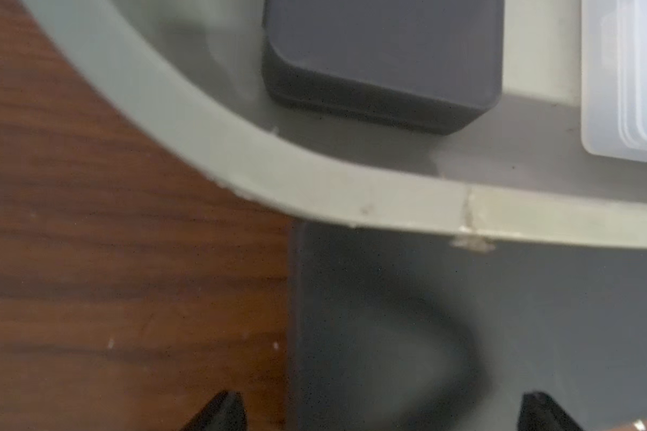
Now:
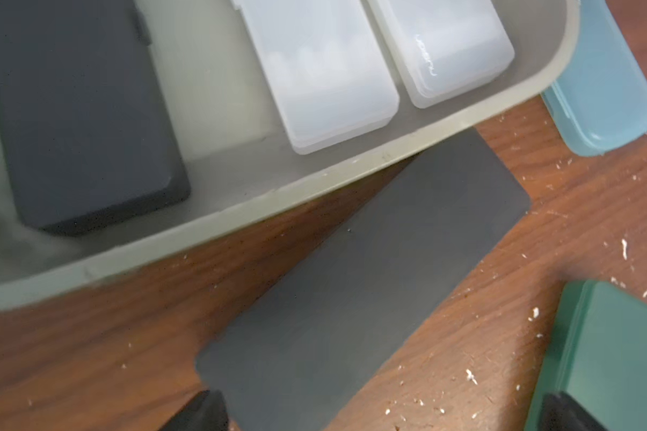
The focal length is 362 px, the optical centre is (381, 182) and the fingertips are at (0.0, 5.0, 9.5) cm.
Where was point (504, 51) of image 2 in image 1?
out of view
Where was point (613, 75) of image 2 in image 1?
out of view
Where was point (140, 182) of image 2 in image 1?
[454, 84]
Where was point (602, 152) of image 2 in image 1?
out of view
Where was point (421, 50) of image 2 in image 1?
out of view
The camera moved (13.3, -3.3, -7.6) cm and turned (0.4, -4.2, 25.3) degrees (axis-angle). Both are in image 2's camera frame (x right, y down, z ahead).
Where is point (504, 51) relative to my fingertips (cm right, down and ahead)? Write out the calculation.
Same point in image 1: out of view, so can't triangulate
Depth by eye ≈ 23.5 cm
Right of the camera ≈ 8.0 cm
Down from the camera ≈ -8.0 cm
From the fingertips = (right, down, depth) - fingertips = (8.0, -8.0, 23.5) - (0.0, 5.0, 9.5) = (8.0, -13.0, 14.0) cm
Is that point where the fingertips would close? no
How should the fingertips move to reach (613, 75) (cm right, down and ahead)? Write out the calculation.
Same point in image 1: out of view, so can't triangulate
Depth by eye ≈ 26.3 cm
Right of the camera ≈ 16.9 cm
Down from the camera ≈ -7.3 cm
From the fingertips = (right, down, depth) - fingertips = (16.9, -7.3, 26.3) - (0.0, 5.0, 9.5) = (16.9, -12.3, 16.8) cm
Is that point where the fingertips would close? no
